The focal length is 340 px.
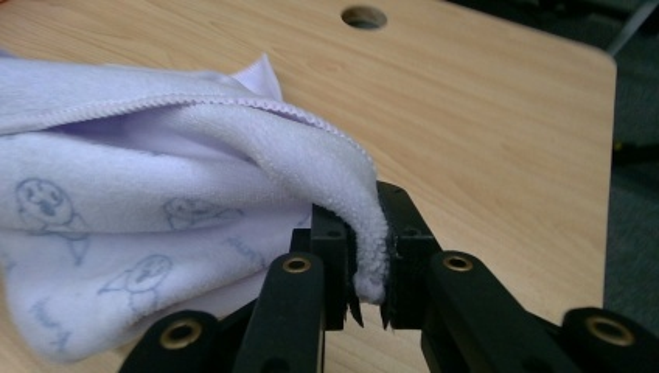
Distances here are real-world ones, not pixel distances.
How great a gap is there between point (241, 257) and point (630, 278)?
1.149m

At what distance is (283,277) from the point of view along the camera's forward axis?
65 millimetres

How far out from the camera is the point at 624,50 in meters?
1.531

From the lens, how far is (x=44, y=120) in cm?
9.4

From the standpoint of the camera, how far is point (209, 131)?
0.097 meters

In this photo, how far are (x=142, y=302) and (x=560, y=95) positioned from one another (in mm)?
356

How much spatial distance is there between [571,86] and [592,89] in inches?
0.79

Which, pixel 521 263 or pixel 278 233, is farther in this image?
pixel 521 263

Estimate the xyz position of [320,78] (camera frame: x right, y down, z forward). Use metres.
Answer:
(-0.007, -0.095, 0.299)

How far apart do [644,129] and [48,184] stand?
1.696 metres

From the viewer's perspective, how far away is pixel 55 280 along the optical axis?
0.113m

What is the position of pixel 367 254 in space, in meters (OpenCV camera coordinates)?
(0.010, 0.017, 0.083)

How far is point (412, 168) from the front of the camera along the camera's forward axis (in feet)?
0.809

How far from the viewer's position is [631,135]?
3.967 feet

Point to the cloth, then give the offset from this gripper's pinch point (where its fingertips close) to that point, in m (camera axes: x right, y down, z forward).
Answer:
[157,173], offset (-0.058, -0.010, -0.015)

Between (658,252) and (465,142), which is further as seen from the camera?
(658,252)

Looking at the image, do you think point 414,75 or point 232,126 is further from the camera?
point 414,75

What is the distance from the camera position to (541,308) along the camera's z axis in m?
0.194
